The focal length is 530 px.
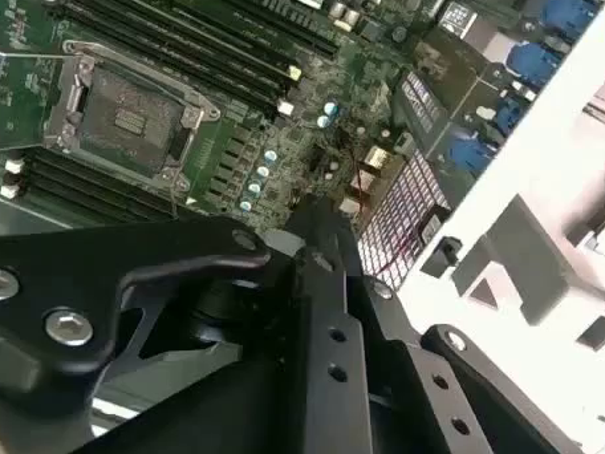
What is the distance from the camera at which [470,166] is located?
0.217 metres

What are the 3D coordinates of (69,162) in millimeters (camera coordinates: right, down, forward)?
(-159, -44, 354)

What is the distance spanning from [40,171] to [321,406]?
1.126 feet

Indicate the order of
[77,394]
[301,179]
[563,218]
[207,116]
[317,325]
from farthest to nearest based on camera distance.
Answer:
1. [563,218]
2. [301,179]
3. [207,116]
4. [317,325]
5. [77,394]

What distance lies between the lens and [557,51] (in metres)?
0.195

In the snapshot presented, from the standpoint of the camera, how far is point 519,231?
318mm

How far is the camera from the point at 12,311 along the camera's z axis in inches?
2.62

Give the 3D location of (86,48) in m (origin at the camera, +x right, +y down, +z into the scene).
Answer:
(-0.131, -0.108, 0.319)

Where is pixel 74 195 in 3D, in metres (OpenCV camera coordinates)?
(-0.161, -0.022, 0.367)

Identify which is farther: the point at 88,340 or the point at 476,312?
the point at 476,312

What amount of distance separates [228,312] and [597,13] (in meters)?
0.152

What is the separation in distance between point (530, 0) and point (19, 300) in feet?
1.007

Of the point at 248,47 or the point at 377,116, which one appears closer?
the point at 248,47

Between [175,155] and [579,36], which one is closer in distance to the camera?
[579,36]

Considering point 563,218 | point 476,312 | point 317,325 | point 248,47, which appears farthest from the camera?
point 476,312

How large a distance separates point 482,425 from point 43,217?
34.9 cm

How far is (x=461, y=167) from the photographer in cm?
23.5

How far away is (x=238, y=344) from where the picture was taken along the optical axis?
10.9cm

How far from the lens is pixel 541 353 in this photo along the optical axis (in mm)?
459

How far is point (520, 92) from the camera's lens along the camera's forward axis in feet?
0.672

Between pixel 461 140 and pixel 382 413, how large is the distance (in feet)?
0.534

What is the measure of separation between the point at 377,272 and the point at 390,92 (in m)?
0.124

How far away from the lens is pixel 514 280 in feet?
0.972
